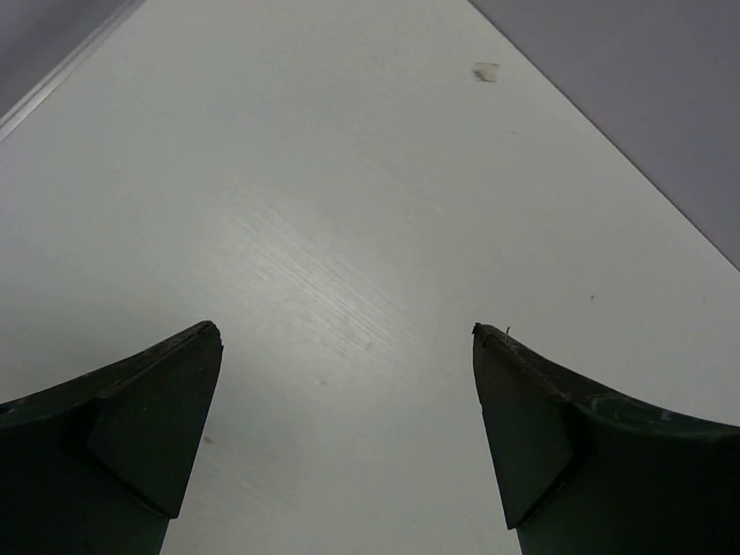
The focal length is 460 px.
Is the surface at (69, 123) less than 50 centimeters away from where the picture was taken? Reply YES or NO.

YES

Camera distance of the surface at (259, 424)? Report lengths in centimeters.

36.7 centimeters

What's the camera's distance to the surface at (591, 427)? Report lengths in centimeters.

7.2 centimeters

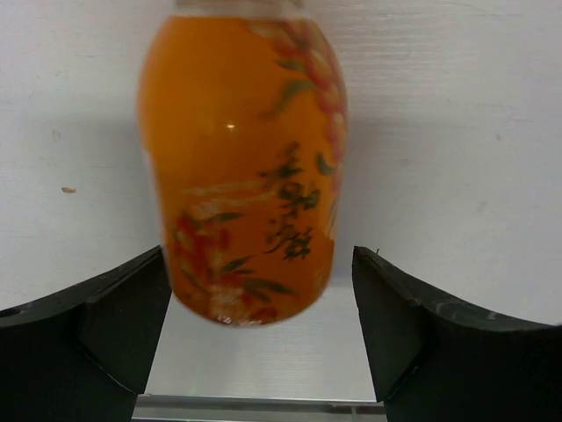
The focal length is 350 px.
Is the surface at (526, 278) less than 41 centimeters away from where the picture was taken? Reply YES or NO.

YES

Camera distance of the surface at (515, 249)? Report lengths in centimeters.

18.0 centimeters

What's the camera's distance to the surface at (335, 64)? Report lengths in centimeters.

12.3 centimeters

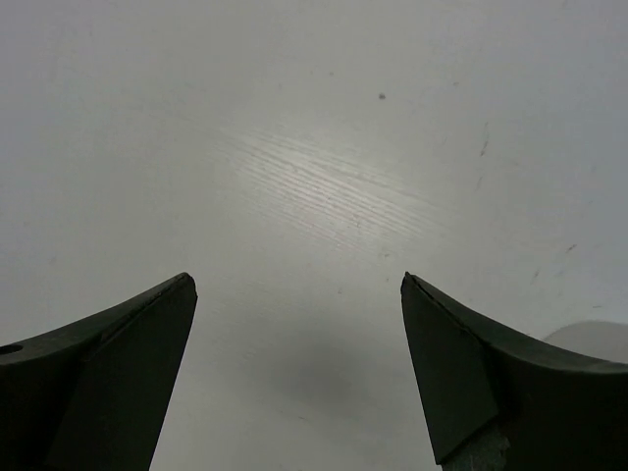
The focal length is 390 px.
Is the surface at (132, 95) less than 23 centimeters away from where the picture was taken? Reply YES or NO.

NO

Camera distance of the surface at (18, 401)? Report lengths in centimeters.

6.2 centimeters

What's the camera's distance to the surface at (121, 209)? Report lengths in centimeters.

39.0 centimeters

